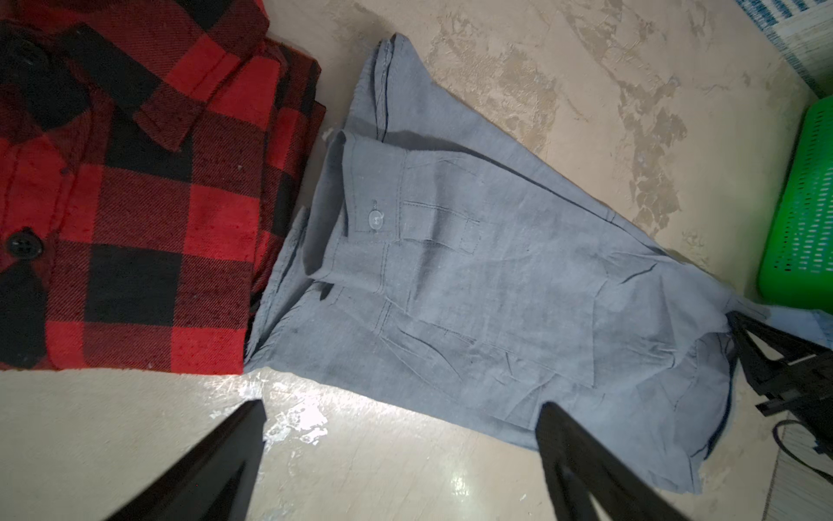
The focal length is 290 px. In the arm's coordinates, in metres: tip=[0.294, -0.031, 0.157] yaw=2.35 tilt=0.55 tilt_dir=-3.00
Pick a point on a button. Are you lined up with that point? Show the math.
Button: pixel (377, 218)
Going straight down, the gripper lands at: (337, 319)
Offset right in the picture ≈ 0.024 m
Offset up in the picture ≈ 0.068 m
Picture right, in the arm's axes = (cos(yaw), sin(yaw)) = (cos(2.35), sin(2.35)) = (-0.703, 0.711)
Picture up, in the arm's axes = (-sin(yaw), cos(yaw)) = (-0.711, -0.703)
Move = offset right · picture right + offset up · picture up = 0.024 · (-0.703, 0.711) + 0.068 · (-0.711, -0.703) = (-0.065, -0.031) m
Target = tip + move = (0.294, -0.031) + (-0.065, -0.031) = (0.229, -0.062) m
Length of the move = √((-0.065)² + (-0.031)²) = 0.072 m
Lined up (within 0.02 m)? 0.072 ≥ 0.02, so no
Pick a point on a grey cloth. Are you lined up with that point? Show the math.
Grey cloth: pixel (467, 294)
Going straight down, the gripper lands at: (337, 319)
Offset right in the picture ≈ 0.110 m
Offset up in the picture ≈ 0.011 m
Picture right, in the arm's axes = (cos(yaw), sin(yaw)) = (cos(2.35), sin(2.35)) = (-0.703, 0.711)
Picture up, in the arm's axes = (-sin(yaw), cos(yaw)) = (-0.711, -0.703)
Move = offset right · picture right + offset up · picture up = 0.110 · (-0.703, 0.711) + 0.011 · (-0.711, -0.703) = (-0.085, 0.070) m
Target = tip + move = (0.294, -0.031) + (-0.085, 0.070) = (0.209, 0.039) m
Length of the move = √((-0.085)² + 0.070²) = 0.110 m
Lined up (within 0.02 m)? 0.110 ≥ 0.02, so no
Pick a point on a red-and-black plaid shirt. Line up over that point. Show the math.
Red-and-black plaid shirt: pixel (160, 113)
Going straight down, the gripper lands at: (337, 319)
Offset right in the picture ≈ -0.092 m
Offset up in the picture ≈ 0.115 m
Picture right, in the arm's axes = (cos(yaw), sin(yaw)) = (cos(2.35), sin(2.35)) = (-0.703, 0.711)
Picture up, in the arm's axes = (-sin(yaw), cos(yaw)) = (-0.711, -0.703)
Move = offset right · picture right + offset up · picture up = -0.092 · (-0.703, 0.711) + 0.115 · (-0.711, -0.703) = (-0.017, -0.146) m
Target = tip + move = (0.294, -0.031) + (-0.017, -0.146) = (0.277, -0.177) m
Length of the move = √((-0.017)² + (-0.146)²) = 0.147 m
Already lined up (within 0.02 m)? 0.147 ≥ 0.02, so no
